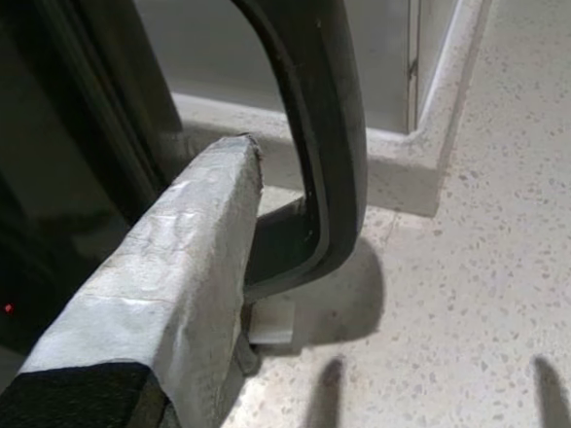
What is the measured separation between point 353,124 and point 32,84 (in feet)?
0.24

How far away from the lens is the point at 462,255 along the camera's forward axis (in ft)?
1.02

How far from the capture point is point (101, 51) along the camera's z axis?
155mm

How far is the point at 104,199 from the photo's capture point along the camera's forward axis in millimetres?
181

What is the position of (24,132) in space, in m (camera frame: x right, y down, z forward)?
(-0.057, -0.018, 0.152)

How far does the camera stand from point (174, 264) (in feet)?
0.31

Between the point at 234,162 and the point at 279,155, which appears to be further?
the point at 279,155

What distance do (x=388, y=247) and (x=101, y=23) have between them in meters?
0.20

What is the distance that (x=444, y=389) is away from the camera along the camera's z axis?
27.3cm

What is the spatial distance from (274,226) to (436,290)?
11.7cm

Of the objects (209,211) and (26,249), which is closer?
(209,211)

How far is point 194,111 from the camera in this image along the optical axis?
33.5cm

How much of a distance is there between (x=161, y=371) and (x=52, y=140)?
95mm

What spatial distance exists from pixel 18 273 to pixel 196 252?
9.3 cm

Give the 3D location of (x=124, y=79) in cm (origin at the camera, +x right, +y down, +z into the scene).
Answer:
(-3.9, -3.4, 16.5)

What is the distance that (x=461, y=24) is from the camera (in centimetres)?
35.7

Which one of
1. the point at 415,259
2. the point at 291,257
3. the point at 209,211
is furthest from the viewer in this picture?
the point at 415,259

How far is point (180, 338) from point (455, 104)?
0.893 ft

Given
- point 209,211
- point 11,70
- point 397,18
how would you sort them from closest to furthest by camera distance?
1. point 209,211
2. point 11,70
3. point 397,18

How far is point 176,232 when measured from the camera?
99mm

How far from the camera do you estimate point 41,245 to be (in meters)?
0.17

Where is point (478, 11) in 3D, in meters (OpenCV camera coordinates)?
(0.116, -0.124, 0.367)

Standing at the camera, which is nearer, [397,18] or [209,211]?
[209,211]
